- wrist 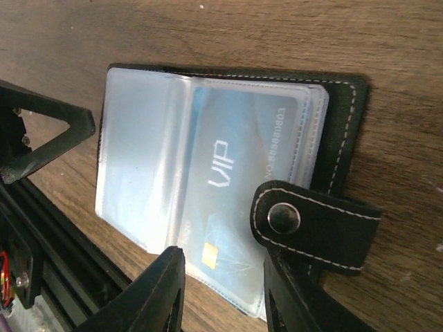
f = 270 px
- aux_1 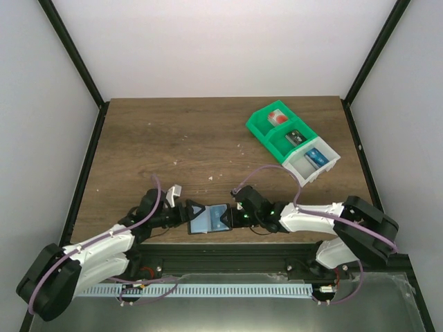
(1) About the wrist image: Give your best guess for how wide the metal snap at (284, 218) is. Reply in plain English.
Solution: Somewhere near 1.0 centimetres.
